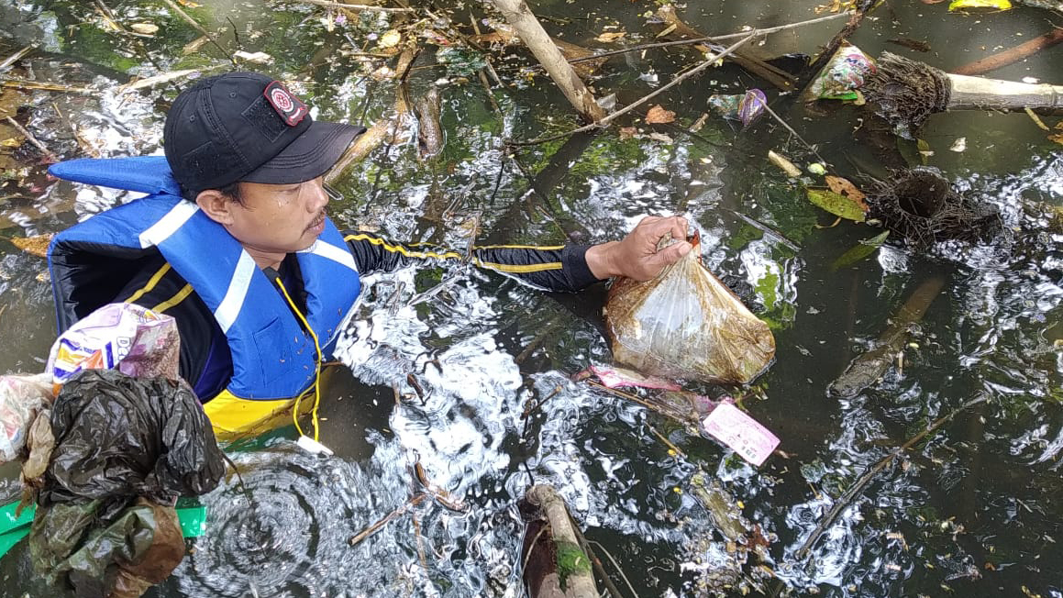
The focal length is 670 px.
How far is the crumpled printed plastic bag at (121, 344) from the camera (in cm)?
184.6
